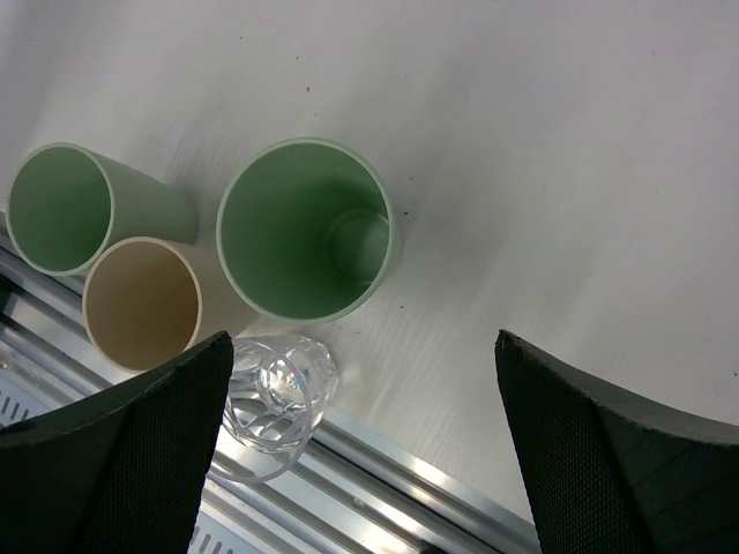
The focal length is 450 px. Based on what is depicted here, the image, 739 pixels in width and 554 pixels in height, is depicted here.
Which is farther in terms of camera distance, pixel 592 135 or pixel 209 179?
pixel 209 179

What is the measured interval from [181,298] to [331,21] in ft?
0.769

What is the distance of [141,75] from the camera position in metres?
0.369

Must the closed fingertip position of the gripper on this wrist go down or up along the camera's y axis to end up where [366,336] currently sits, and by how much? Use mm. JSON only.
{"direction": "down", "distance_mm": 22}

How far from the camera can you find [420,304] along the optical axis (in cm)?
32.3

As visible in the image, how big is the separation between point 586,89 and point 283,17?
0.745ft

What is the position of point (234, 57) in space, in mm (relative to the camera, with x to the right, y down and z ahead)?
(-104, -173, 351)

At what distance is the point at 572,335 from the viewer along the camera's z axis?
0.302 metres

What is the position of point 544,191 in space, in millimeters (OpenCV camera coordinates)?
(120, -59, 304)

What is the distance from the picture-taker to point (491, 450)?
1.028 feet

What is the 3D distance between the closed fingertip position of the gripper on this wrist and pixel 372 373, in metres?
0.189

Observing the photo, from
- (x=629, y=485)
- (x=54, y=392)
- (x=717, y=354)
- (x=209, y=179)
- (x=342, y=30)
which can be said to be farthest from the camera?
(x=54, y=392)

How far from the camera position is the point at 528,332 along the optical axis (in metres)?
0.308

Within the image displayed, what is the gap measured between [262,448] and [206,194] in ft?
0.672

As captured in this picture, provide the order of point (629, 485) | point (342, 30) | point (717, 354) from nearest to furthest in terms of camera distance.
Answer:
point (629, 485) < point (717, 354) < point (342, 30)

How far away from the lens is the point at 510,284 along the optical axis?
31.0cm

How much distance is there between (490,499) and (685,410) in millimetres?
141

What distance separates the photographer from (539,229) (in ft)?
1.001

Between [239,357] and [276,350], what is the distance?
0.040m

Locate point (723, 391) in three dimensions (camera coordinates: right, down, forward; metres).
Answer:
(0.226, 0.072, 0.284)

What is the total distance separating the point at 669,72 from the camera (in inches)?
11.36

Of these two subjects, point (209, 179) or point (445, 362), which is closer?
point (445, 362)

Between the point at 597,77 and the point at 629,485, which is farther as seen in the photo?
the point at 597,77

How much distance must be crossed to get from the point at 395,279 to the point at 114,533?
0.259 metres

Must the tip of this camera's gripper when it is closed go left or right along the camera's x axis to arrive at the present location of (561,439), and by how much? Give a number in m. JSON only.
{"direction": "right", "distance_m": 0.044}

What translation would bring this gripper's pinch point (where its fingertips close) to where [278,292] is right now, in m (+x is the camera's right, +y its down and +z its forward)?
(-0.045, -0.013, 0.089)

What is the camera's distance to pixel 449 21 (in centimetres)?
31.7
